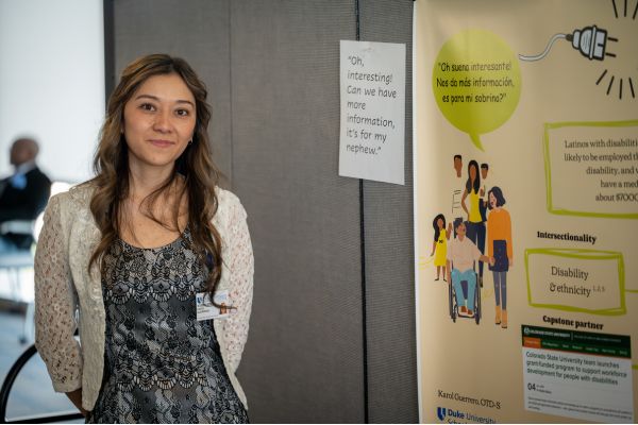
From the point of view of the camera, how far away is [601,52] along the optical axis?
7.98 feet

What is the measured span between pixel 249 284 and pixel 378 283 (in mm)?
1048

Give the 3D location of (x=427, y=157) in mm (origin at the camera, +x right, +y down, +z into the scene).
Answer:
(408, -205, 2975)

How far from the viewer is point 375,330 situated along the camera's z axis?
3.32 meters

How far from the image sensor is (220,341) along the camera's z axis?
7.22 ft

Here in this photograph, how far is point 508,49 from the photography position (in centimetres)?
267

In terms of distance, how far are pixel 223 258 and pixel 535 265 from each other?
109cm

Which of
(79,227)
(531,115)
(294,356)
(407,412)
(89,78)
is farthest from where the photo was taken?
(89,78)

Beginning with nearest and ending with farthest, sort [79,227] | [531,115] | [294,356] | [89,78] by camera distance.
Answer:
1. [79,227]
2. [531,115]
3. [294,356]
4. [89,78]

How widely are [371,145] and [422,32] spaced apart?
1.71ft

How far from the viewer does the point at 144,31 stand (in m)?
4.27

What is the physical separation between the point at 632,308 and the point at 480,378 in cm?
65

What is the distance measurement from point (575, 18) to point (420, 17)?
2.07 feet

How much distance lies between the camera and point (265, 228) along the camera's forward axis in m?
3.85

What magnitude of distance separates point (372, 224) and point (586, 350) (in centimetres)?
104

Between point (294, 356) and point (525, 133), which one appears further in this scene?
point (294, 356)

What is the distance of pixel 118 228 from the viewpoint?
2.18 metres

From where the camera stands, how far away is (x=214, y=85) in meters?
4.02

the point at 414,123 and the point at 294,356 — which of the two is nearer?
the point at 414,123

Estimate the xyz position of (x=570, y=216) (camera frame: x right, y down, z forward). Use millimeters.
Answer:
(808, 12, 2553)

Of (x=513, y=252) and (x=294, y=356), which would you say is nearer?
(x=513, y=252)

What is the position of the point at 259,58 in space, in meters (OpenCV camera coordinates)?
(-0.28, -0.73, 3.77)

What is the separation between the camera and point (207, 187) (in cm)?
229
